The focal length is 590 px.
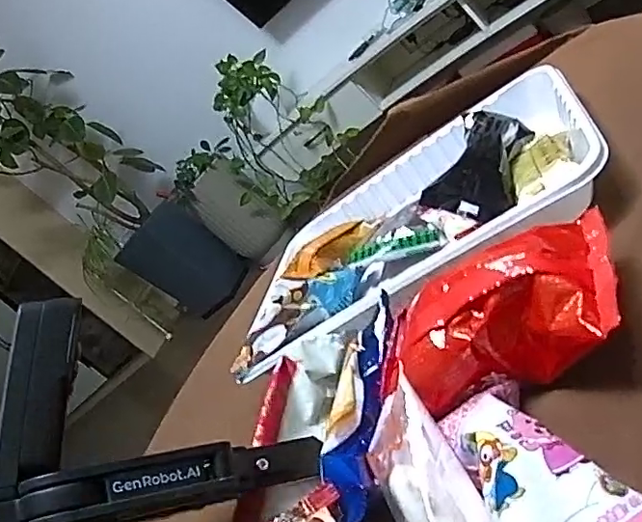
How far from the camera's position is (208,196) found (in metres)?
2.398

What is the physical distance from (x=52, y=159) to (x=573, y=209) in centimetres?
281.2

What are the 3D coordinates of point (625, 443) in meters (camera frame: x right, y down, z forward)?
(0.101, 0.054, 0.169)

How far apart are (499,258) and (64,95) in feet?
9.362

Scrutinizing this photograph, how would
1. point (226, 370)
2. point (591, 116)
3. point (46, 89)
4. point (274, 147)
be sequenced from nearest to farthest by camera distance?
point (591, 116), point (226, 370), point (274, 147), point (46, 89)

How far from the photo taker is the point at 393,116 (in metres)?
0.586

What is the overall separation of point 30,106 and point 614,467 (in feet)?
9.659

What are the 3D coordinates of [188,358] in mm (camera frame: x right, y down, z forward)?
(-600, 430, 2606)

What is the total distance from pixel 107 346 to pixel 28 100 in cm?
151.0

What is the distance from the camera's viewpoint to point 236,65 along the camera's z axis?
2.324m

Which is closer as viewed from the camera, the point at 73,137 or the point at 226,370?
the point at 226,370

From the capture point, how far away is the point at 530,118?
415 mm

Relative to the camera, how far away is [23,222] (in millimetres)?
2949

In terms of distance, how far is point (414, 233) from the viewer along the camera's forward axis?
36.8cm

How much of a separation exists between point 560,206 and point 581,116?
0.058 metres

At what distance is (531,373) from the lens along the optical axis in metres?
0.211

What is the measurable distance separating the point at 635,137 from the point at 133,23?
2.472 metres

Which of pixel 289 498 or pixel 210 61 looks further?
pixel 210 61

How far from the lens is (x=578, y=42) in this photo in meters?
0.472

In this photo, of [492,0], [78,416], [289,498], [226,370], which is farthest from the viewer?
[78,416]

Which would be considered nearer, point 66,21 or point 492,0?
point 492,0

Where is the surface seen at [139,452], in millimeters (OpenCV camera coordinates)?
(-755, 764, 2263)

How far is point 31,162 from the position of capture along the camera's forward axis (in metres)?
2.677
